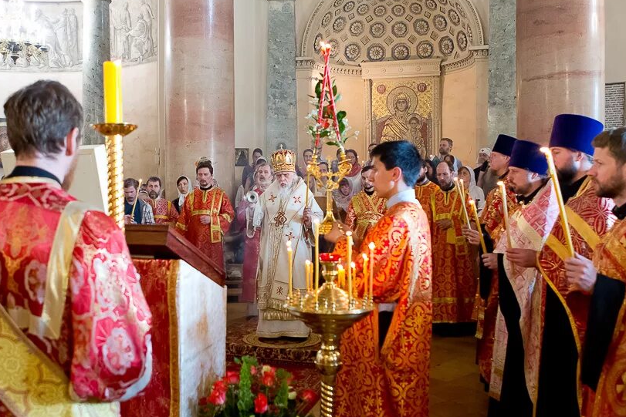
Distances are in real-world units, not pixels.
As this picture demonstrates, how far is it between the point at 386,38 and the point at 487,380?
10360 millimetres

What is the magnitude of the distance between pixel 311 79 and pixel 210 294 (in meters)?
10.2

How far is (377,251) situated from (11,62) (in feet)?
54.9

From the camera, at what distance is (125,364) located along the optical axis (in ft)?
5.26

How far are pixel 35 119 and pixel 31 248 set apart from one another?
339 mm

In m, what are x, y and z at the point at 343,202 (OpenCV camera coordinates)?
(0.48, -0.10, 10.32)

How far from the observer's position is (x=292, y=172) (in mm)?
7386

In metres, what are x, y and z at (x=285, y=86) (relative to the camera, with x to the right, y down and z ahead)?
(-0.57, -2.54, 13.24)

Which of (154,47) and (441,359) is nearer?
(441,359)

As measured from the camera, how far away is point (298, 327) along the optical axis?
729 centimetres

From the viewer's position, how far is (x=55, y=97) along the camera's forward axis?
5.41ft

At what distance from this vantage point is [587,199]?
11.1 feet

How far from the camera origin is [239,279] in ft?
34.3

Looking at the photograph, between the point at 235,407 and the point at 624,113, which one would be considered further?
the point at 624,113

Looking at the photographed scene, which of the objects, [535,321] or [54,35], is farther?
[54,35]

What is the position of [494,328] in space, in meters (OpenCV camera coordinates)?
(1.46, 0.98, 5.26)

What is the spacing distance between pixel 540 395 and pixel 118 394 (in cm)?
255

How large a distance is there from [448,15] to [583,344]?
11.8 m

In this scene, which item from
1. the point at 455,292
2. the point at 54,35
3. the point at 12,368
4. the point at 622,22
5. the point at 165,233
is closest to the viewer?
the point at 12,368

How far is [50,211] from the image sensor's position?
1.61 m

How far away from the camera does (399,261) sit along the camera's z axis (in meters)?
3.17

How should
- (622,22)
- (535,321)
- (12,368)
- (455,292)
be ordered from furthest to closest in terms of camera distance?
1. (622,22)
2. (455,292)
3. (535,321)
4. (12,368)

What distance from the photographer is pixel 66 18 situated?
56.0ft
